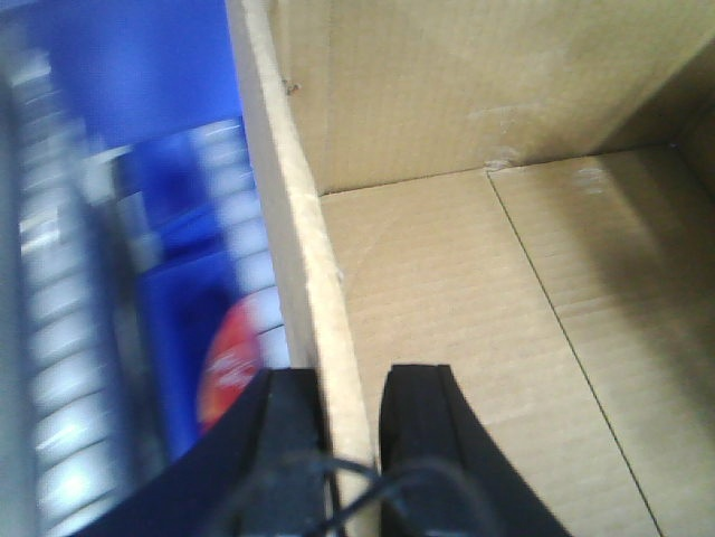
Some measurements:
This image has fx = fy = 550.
Between the spot at [525, 115] and the spot at [205, 488], the lens is nearest to the spot at [205, 488].
Between the spot at [464, 125] and the spot at [573, 30], the nearer to the camera turns out to be the spot at [573, 30].
In this image, the depth of the spot at [474, 72] is roughly thirty centimetres.
The real-world distance between the spot at [205, 488] and the spot at [525, 115] is approximately thirty-one centimetres.
In the depth comparison of the spot at [429, 502] and the spot at [32, 493], the closer one is the spot at [429, 502].
A string stretched from the spot at [429, 502] to the spot at [474, 72] would measure twenty-six centimetres.
The 3D distance between the spot at [464, 125] and the spot at [573, 30] comes to eight centimetres.
